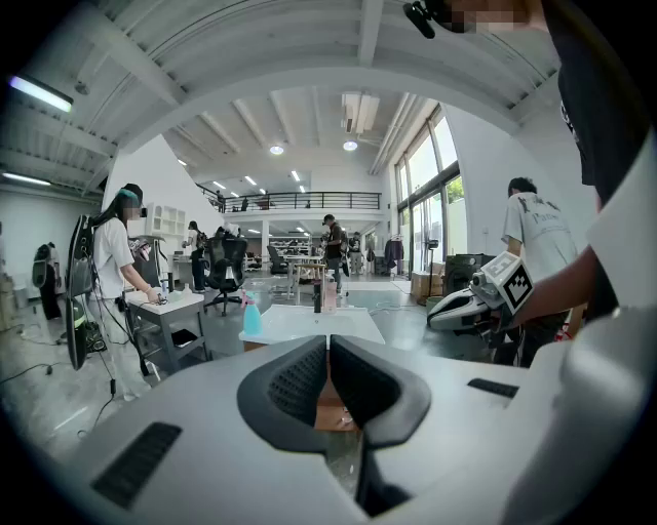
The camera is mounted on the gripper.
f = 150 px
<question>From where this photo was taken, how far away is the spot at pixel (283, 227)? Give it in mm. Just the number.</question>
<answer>7550</answer>
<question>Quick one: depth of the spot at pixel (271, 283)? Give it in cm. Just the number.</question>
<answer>402.2</answer>
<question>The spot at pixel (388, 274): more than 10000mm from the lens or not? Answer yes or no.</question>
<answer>no</answer>
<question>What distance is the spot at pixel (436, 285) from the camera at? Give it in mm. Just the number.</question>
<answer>2575</answer>
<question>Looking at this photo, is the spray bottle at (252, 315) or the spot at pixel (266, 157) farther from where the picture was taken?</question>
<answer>spot at pixel (266, 157)</answer>
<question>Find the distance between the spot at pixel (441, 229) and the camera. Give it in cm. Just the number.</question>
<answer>338.7</answer>
